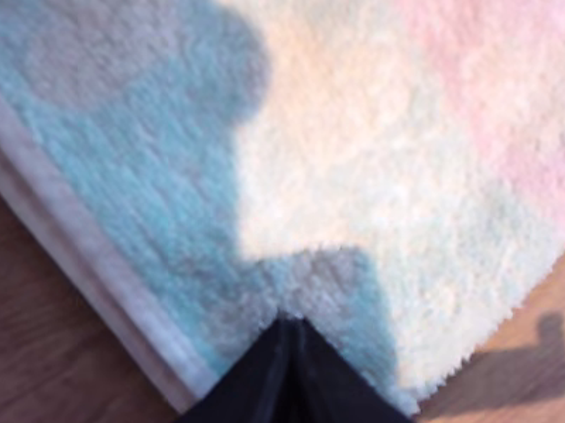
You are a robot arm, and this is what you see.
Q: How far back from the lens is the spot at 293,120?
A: ~12.3 cm
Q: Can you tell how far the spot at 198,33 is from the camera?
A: ~11.9 cm
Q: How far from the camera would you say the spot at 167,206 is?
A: ~11.6 cm
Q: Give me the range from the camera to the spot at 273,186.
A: ~12.1 cm
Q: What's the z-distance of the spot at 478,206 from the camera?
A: ~13.0 cm
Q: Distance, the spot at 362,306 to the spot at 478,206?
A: ~3.2 cm
